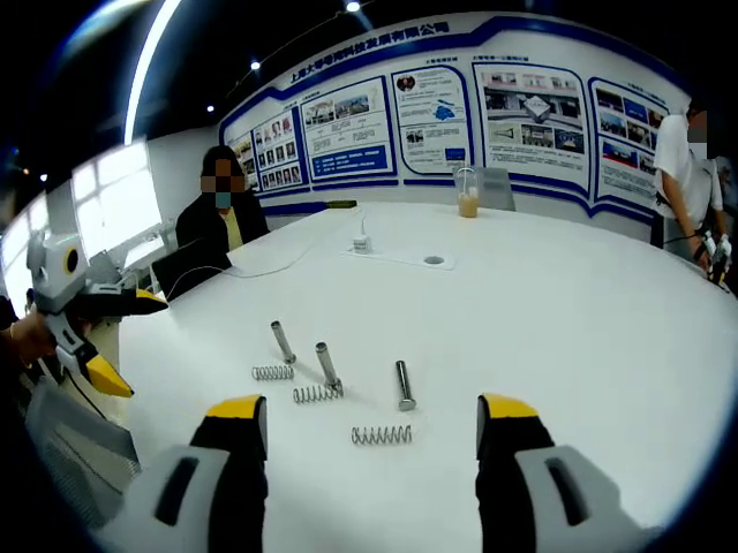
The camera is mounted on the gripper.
In three-dimensional space, how far apart are the spot at column 305, row 225 and the spot at column 345, row 207? Use a full sentence.
From the spot at column 305, row 225 to the spot at column 345, row 207 it is 0.285m.
In three-dimensional space, how far apart are the spot at column 211, row 121 and the spot at column 444, row 285? Use a full sentence.
From the spot at column 211, row 121 to the spot at column 444, row 285 it is 5.364m.
In three-dimensional space, how far apart are the spot at column 392, row 163 and the spot at column 248, row 158? Use a full sentence.
From the spot at column 392, row 163 to the spot at column 248, row 158 it is 2.658m.
From where this photo was taken, how far away is the spot at column 248, row 158? Use a full sentence.
The distance from the camera to the spot at column 248, row 158 comes out to 3.243m.
